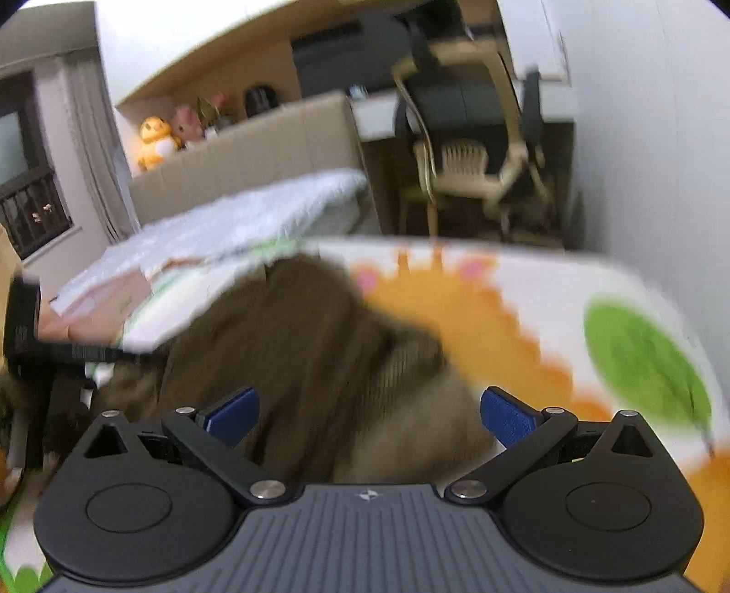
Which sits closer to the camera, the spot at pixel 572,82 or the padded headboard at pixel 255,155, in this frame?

spot at pixel 572,82

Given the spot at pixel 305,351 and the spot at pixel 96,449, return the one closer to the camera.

spot at pixel 96,449

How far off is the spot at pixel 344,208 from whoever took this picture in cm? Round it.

112

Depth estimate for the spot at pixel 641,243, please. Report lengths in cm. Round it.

72

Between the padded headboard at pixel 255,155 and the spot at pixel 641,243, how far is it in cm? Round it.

149

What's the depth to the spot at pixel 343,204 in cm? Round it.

112

